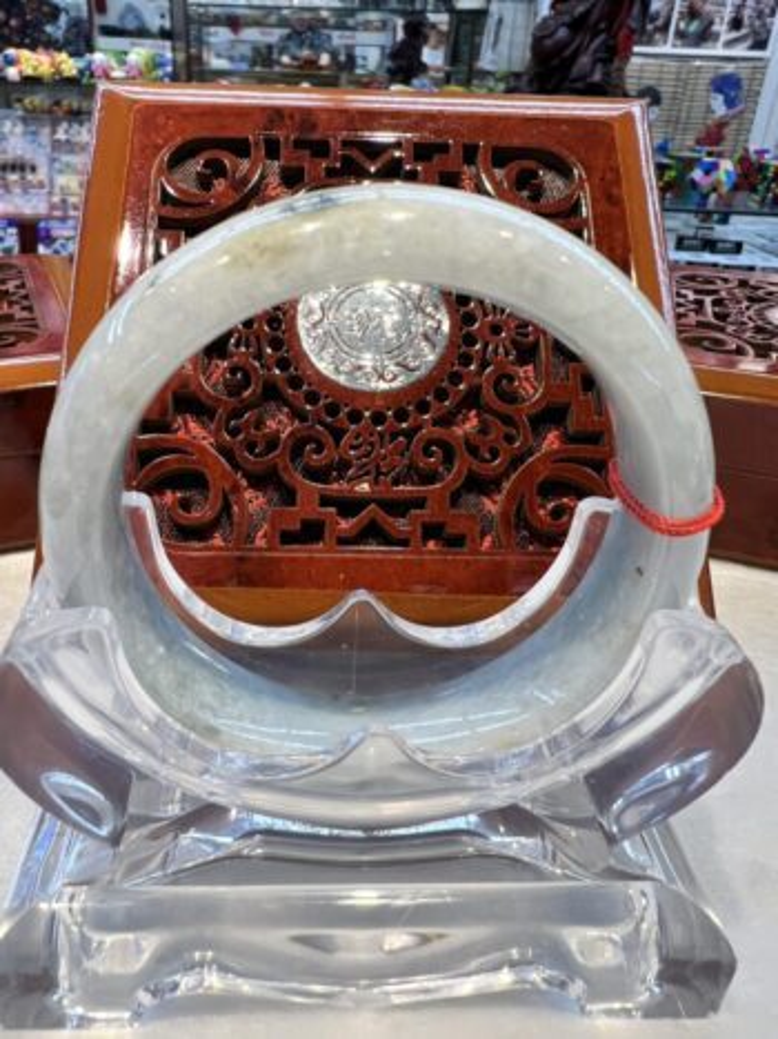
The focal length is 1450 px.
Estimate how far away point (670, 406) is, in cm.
16.7
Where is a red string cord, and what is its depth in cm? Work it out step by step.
Position in the image: (656, 517)
Edges: (612, 490), (714, 526)
Size in the image = sqrt((714 - 612)^2 + (526 - 490)^2) = 108 px
True size ≈ 1.3 cm
Distance = focal length * true size / size in the image = 1450 * 1.3 / 108 = 17.5 cm
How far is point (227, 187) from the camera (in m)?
0.23
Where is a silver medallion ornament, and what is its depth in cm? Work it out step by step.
Position in the image: (374, 332)
Edges: (301, 334), (447, 332)
Size in the image = sqrt((447 - 301)^2 + (334 - 332)^2) = 146 px
True size ≈ 2.4 cm
Distance = focal length * true size / size in the image = 1450 * 2.4 / 146 = 23.8 cm
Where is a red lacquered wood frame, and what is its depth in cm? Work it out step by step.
Position in the image: (370, 483)
Edges: (316, 92), (414, 612)
Size in the image = sqrt((414 - 316)^2 + (612 - 92)^2) = 529 px
True size ≈ 8.5 cm
Distance = focal length * true size / size in the image = 1450 * 8.5 / 529 = 23.3 cm
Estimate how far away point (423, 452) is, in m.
0.23
